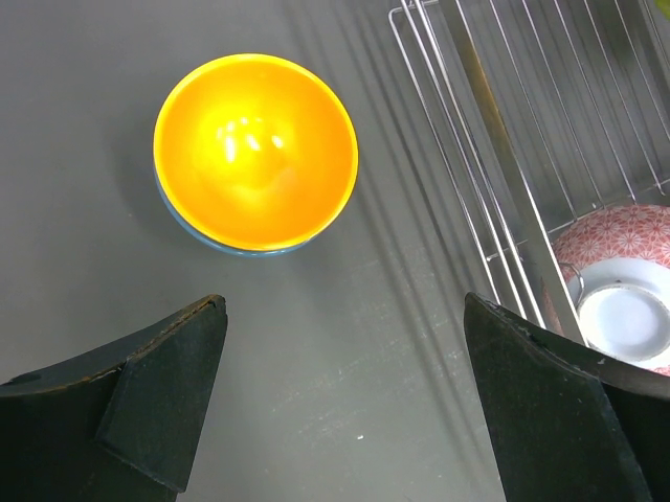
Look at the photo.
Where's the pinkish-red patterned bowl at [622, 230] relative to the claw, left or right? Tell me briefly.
Right for the pinkish-red patterned bowl at [622, 230].
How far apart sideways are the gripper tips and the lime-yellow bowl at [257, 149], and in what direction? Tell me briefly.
Just about 5.7 centimeters left.
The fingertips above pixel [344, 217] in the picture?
Nope.
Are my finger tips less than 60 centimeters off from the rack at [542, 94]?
yep
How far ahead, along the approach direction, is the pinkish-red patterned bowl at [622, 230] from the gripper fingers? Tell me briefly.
8.7 centimeters or so.
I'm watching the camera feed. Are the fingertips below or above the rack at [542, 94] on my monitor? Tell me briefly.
The fingertips appear below the rack at [542, 94] in the image.
